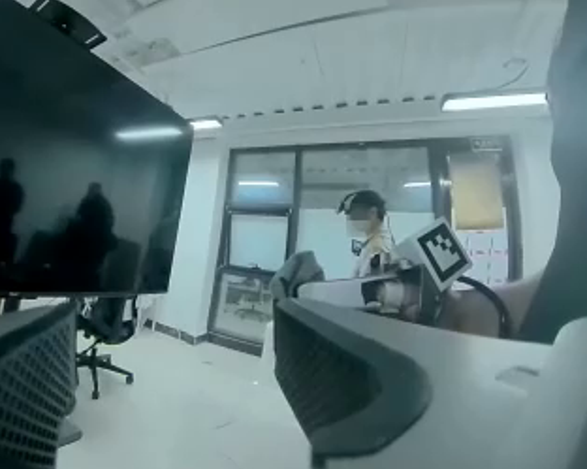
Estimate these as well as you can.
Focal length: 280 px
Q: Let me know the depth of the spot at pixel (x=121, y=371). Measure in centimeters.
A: ~197.0 centimeters
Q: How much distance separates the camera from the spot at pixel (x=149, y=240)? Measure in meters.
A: ~0.915 meters
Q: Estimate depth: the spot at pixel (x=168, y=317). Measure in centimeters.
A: ~356.1 centimeters
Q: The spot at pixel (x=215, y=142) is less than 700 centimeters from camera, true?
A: Yes
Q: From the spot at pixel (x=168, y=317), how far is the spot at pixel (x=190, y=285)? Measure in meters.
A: ~0.551 meters
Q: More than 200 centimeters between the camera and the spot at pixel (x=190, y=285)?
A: Yes
